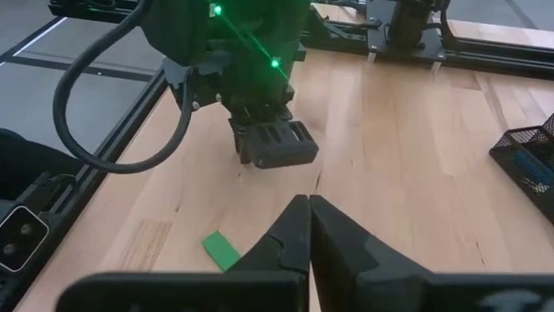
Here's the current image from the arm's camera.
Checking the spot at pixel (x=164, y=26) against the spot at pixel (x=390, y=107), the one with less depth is the spot at pixel (x=164, y=26).
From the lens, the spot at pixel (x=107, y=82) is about 175cm away.
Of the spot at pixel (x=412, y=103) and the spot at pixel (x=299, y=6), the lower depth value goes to the spot at pixel (x=299, y=6).
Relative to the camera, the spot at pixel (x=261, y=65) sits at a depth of 25cm.
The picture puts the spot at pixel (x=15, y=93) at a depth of 165cm.
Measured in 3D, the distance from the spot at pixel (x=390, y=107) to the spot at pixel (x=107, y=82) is 176cm.
